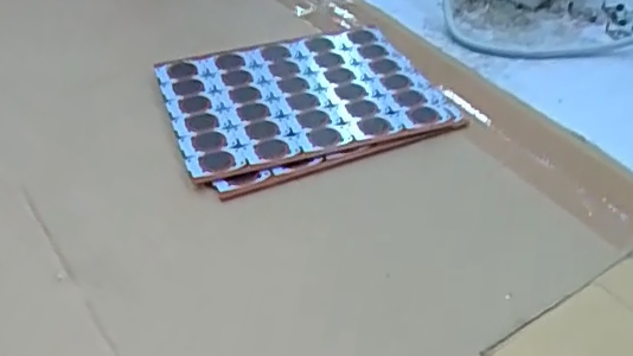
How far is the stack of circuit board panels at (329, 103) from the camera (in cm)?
39.6
